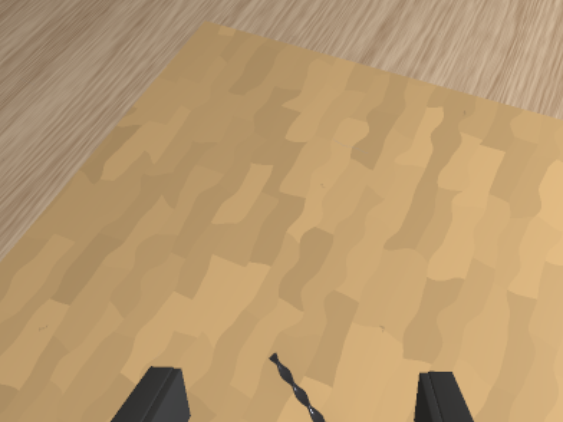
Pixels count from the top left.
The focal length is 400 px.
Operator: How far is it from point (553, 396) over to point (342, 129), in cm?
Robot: 17.2cm.
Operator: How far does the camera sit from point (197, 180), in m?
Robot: 0.235m.
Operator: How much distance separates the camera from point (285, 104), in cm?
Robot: 25.5cm.
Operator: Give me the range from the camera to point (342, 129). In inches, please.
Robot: 9.4in.
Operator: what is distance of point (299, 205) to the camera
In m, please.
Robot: 0.216m.
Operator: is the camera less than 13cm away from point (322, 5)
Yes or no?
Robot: No.
